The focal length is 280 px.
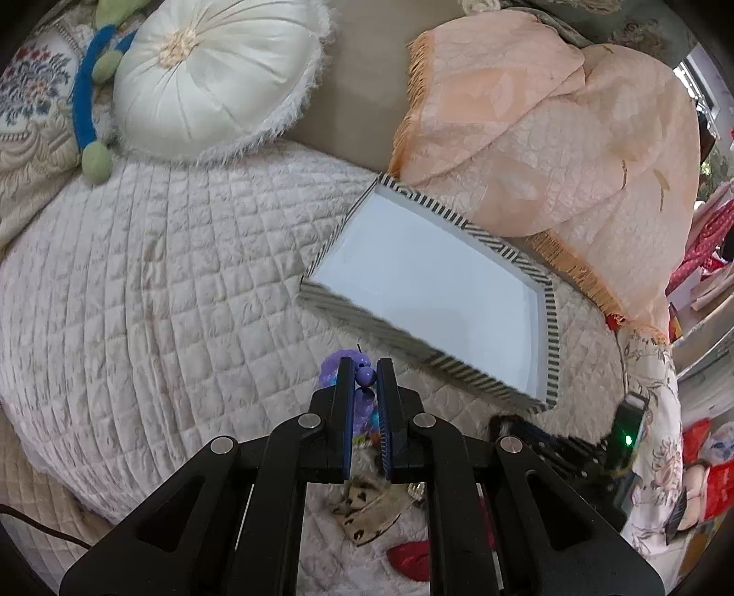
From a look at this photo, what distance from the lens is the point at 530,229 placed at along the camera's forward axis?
41.6cm

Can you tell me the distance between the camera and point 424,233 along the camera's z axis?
0.39m

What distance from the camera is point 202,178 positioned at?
327mm

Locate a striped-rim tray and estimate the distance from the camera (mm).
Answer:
(500, 250), 396 mm

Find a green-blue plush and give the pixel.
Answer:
(87, 115)

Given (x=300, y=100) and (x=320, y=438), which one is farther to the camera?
(x=300, y=100)

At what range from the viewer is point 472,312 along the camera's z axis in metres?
0.34

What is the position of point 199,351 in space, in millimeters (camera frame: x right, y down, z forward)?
(-146, 45, 220)

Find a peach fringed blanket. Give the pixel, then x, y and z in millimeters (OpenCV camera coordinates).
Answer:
[550, 129], at (304, -279, 321)

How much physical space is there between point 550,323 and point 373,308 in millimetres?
267

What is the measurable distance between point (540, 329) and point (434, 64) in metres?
0.44

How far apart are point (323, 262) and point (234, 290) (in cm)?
10.2

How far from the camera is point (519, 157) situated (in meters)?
0.36

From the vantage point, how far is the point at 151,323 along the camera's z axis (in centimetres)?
21.2

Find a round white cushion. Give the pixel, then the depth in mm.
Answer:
[215, 78], 248 mm

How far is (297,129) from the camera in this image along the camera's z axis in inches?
17.69

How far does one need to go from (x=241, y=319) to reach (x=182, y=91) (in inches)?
12.97

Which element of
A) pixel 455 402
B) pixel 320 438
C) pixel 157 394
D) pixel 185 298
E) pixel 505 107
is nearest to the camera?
pixel 320 438

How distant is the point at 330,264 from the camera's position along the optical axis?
31.2cm

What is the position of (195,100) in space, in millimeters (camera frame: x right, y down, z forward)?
(-224, -267, 256)

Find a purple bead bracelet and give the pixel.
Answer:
(365, 377)

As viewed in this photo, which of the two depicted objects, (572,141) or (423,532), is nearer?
(423,532)
